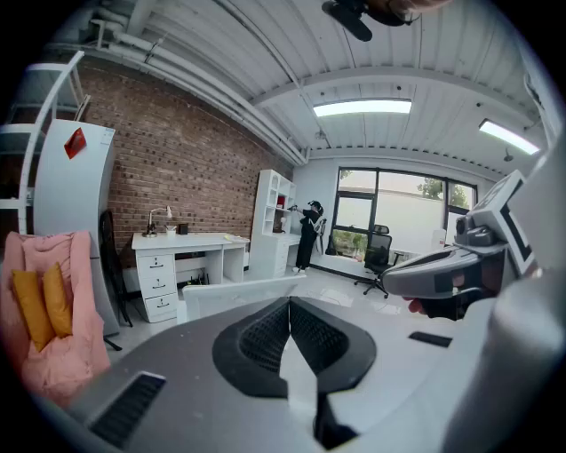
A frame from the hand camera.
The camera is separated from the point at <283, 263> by 244 cm.
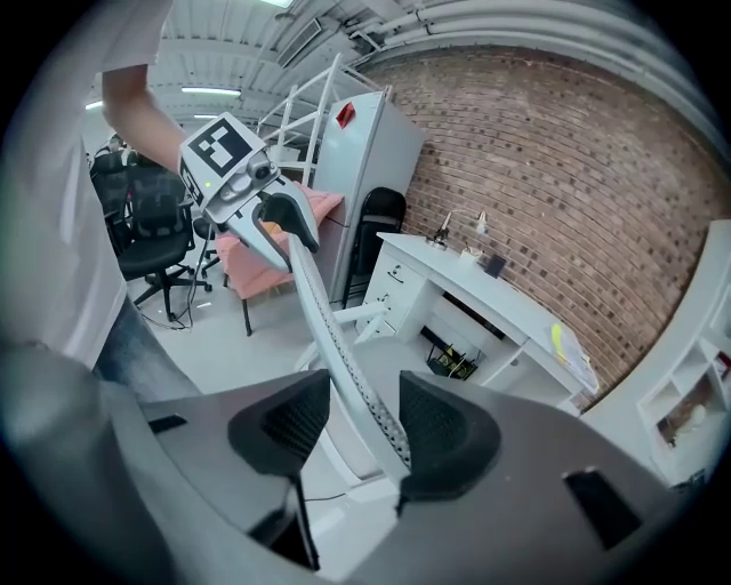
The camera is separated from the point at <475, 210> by 102 cm.
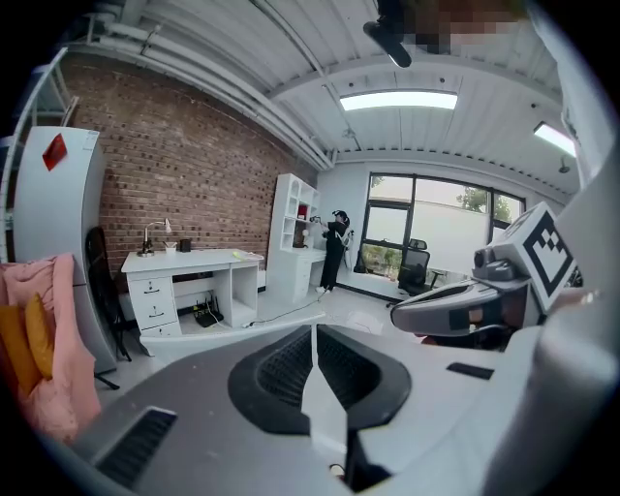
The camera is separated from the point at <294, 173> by 258 cm.
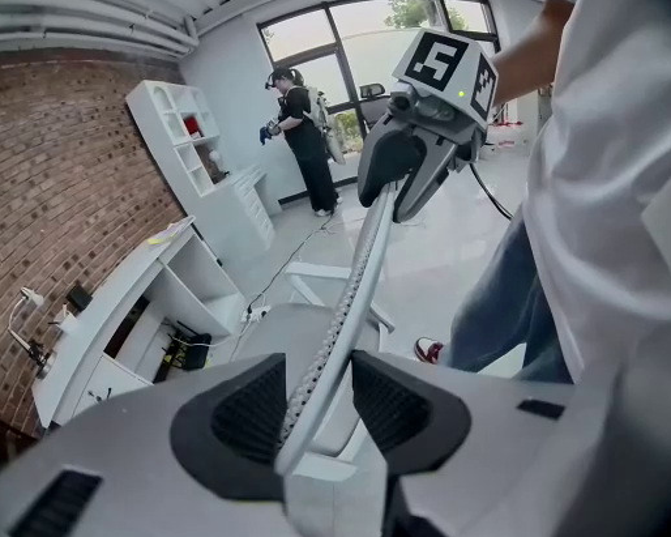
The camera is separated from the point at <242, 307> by 143 cm.
